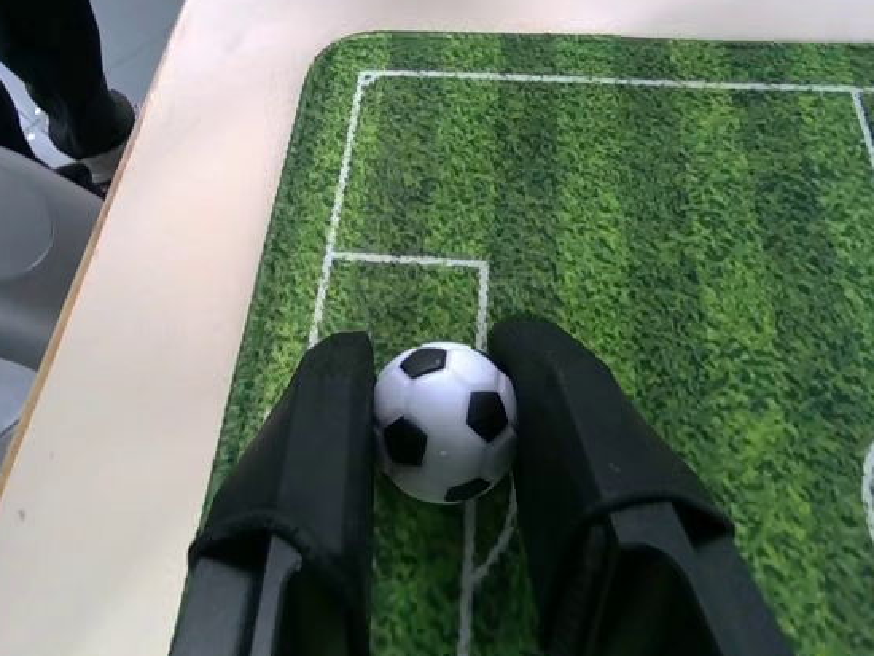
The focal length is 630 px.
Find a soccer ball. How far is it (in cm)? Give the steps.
Location: (446, 422)
Edges: (445, 343), (445, 503)
Span in the image = 503 - 343 = 160 px
Actual span ≈ 2.1 cm
Depth = focal length × actual span / span in the image = 630 × 2.1 / 160 = 8.3 cm
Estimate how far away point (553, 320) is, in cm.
11.1
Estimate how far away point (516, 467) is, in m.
0.083
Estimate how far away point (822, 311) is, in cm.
11.2
